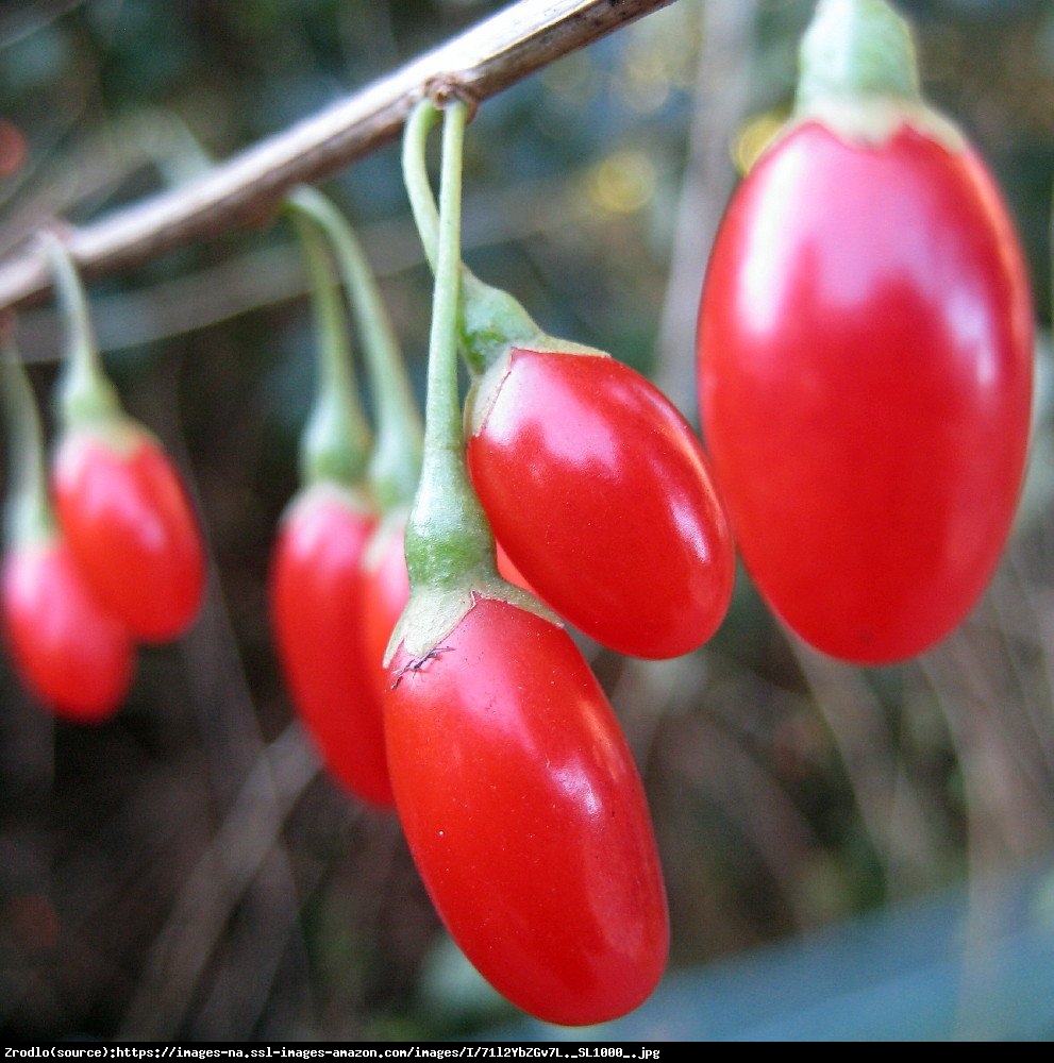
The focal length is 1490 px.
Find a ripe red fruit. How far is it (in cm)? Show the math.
Pixel: (529, 815)
Opposite edges: (458, 624), (602, 1019)
Size in pixels = sqrt((602 - 458)^2 + (1019 - 624)^2) = 420 px
True size ≈ 1.7 cm
Depth = focal length * true size / size in pixels = 1490 * 1.7 / 420 = 6.0 cm
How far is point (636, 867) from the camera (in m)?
0.061
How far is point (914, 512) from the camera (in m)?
0.062
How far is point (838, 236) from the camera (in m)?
0.062
